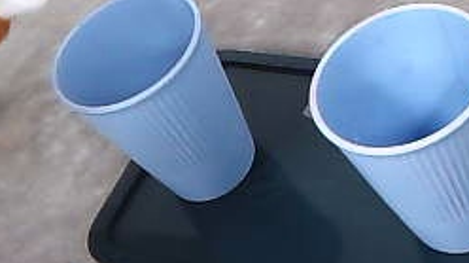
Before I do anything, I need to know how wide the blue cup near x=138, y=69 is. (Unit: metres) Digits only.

0.070

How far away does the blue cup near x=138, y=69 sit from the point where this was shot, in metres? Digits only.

0.474

